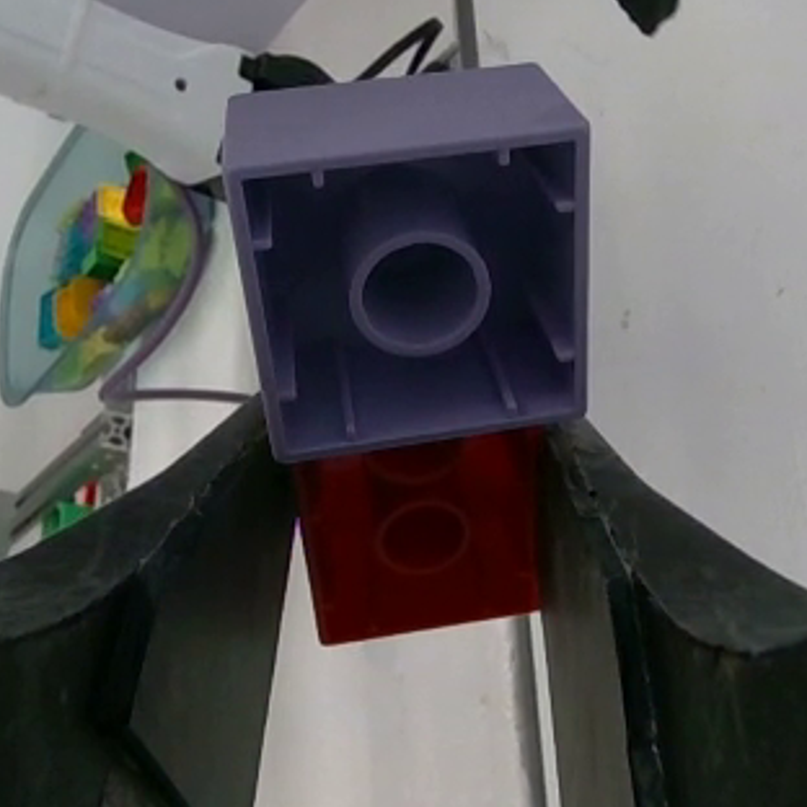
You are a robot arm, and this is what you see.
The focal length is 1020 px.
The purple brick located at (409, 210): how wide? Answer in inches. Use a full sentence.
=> Width-wise, the purple brick located at (409, 210) comes in at 1.3 in.
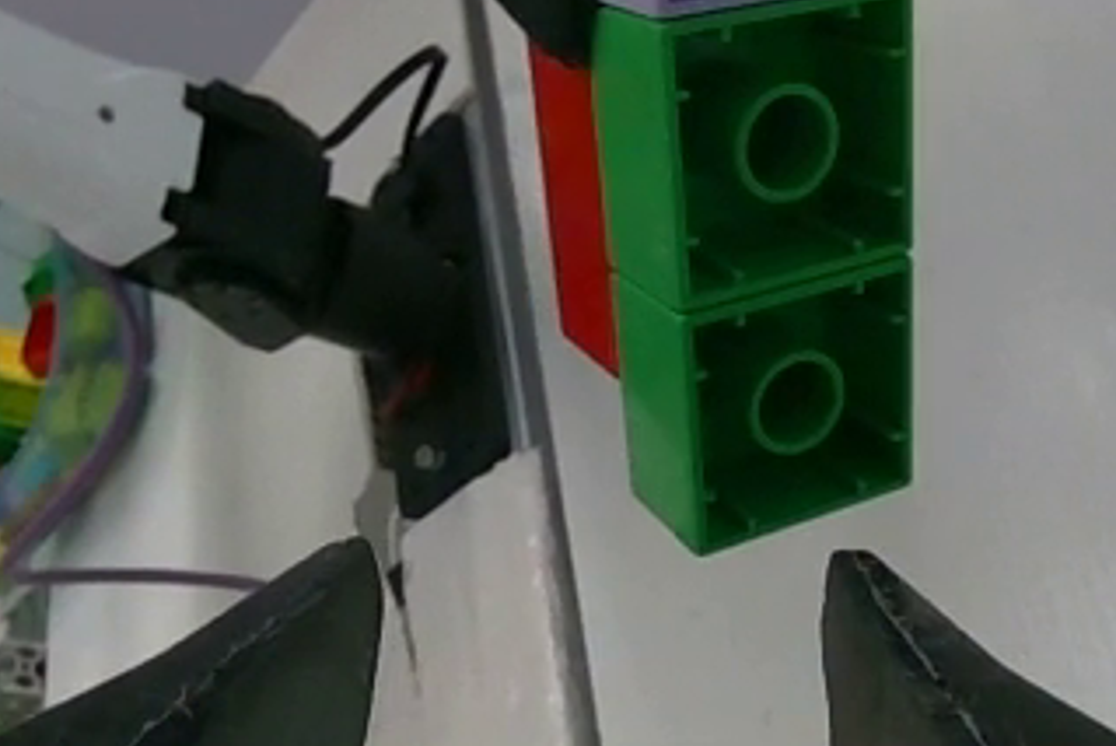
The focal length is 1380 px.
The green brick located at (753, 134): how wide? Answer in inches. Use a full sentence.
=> Width-wise, the green brick located at (753, 134) comes in at 1.3 in.
